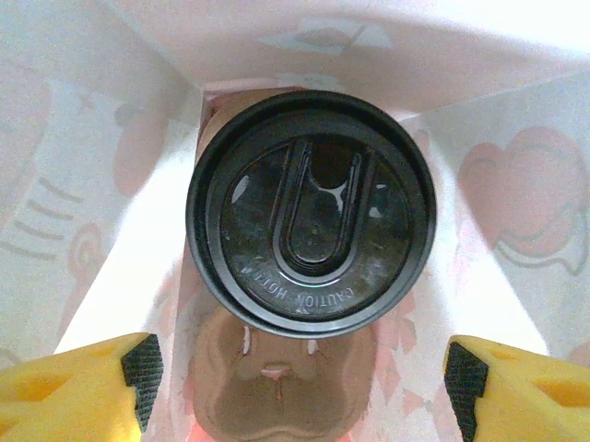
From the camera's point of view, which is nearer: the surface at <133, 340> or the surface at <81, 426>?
the surface at <81, 426>
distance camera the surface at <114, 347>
8.0cm
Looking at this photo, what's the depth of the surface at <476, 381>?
7.7cm
